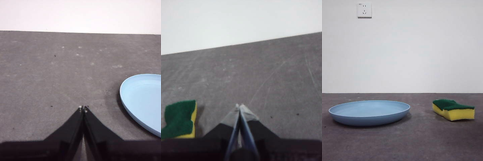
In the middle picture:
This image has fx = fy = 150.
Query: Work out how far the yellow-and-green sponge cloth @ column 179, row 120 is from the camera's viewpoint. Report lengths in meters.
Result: ~0.299 m.
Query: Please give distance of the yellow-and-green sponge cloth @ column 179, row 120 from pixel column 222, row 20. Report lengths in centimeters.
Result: ~57.2 cm.
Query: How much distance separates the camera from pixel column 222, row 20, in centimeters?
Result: ~73.5 cm.
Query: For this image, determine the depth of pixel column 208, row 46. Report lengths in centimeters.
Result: ~79.9 cm.
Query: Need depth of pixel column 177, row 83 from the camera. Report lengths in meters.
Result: ~0.504 m.
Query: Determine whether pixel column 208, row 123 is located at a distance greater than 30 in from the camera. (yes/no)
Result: No.
